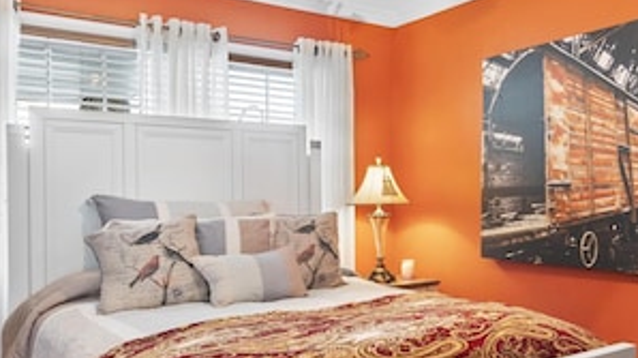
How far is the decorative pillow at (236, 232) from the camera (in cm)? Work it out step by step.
Edges: (196, 236), (275, 232)
Physical span ~ 37.5 cm
Span in the image = sqrt((275 - 196)**2 + (236 - 232)**2) = 79 px
Focal length ~ 640 px
Distance from the camera = focal length * physical span / span in the image = 640 * 37.5 / 79 = 303.8 cm
